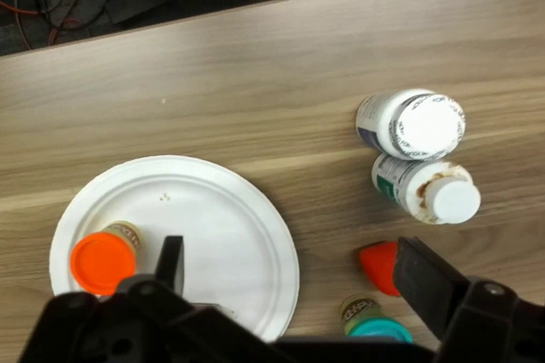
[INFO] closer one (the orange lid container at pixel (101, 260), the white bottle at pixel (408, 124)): the white bottle
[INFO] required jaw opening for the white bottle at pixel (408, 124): 45 millimetres
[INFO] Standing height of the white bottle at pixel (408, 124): 84 millimetres
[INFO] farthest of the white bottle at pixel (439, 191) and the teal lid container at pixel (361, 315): the teal lid container
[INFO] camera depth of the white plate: 354 millimetres
